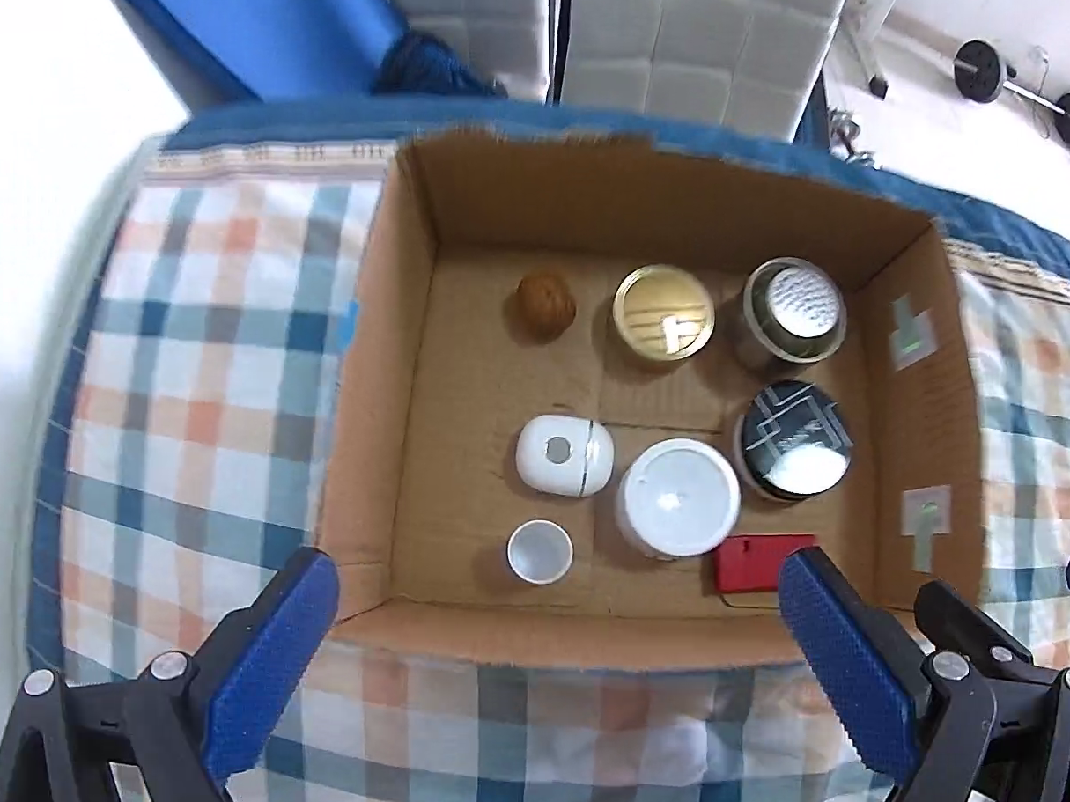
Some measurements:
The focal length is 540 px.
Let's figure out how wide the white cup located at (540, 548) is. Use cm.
About 3.4 cm.
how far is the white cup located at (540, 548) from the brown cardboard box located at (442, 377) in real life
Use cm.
About 12.9 cm.
